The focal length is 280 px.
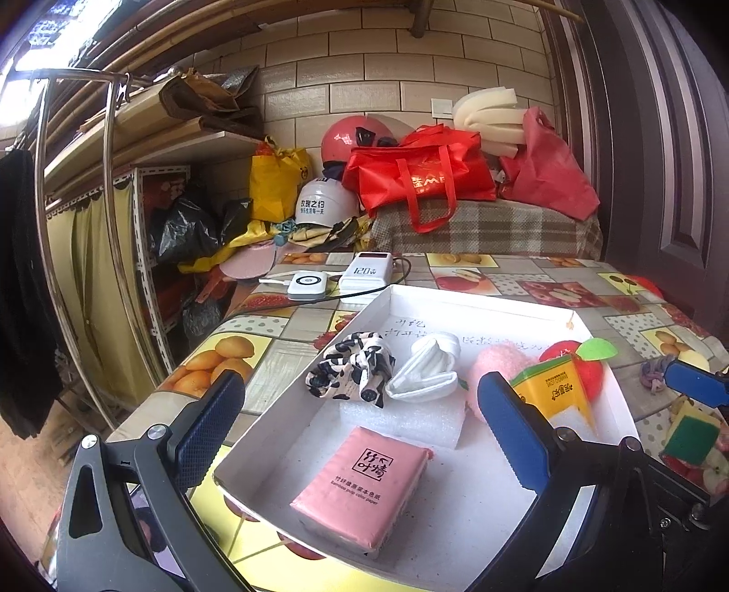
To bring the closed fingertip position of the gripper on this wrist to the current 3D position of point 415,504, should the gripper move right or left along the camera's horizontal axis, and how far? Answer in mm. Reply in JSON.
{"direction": "right", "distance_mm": 33}

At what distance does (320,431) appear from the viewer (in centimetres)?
19.3

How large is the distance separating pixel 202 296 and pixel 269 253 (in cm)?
28.0

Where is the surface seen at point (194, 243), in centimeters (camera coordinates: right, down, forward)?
(-53.5, -17.7, 77.7)

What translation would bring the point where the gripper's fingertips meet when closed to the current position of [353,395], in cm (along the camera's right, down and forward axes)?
(-0.5, 3.2, 5.3)

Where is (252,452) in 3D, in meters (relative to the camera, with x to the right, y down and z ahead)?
(-0.066, 0.094, 0.144)

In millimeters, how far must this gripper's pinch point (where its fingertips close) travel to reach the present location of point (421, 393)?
58

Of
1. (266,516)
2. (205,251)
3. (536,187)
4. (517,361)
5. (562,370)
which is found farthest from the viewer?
(205,251)

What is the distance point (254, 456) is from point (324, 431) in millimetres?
61

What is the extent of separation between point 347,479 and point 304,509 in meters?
0.03

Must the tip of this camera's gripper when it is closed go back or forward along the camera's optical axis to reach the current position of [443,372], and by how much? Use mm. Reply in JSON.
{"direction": "forward", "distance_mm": 40}

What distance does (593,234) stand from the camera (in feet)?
2.02

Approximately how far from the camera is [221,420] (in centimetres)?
8.5

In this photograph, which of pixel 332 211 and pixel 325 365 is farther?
pixel 332 211

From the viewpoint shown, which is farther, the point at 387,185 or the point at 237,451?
the point at 387,185

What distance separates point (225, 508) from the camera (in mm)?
123

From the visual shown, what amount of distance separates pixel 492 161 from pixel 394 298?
2.434 ft

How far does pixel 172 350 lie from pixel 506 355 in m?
1.08

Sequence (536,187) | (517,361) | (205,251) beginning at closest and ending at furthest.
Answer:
(517,361)
(536,187)
(205,251)

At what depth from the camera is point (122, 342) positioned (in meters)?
0.81

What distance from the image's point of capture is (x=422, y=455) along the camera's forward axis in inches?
5.58

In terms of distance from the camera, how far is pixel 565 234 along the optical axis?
2.094 feet

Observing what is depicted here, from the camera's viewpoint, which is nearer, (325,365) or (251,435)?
(251,435)

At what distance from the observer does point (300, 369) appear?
0.27 meters

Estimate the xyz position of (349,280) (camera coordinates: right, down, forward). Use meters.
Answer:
(-0.016, -0.025, 0.404)

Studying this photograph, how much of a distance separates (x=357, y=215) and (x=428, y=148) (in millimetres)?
320

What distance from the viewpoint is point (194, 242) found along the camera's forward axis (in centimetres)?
77.5
